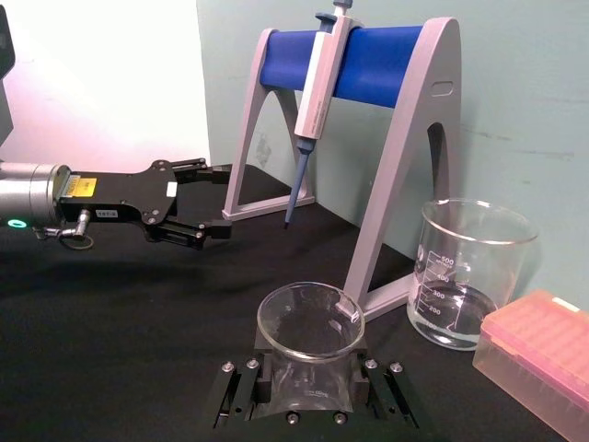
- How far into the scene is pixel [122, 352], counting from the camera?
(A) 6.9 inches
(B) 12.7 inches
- (B)
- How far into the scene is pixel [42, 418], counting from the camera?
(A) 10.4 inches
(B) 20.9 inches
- (A)
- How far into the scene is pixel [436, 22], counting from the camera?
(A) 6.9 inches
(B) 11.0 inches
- (B)
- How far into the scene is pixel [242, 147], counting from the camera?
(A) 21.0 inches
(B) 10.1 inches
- (A)
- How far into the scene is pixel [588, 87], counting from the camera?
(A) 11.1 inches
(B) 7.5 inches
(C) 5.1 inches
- (A)
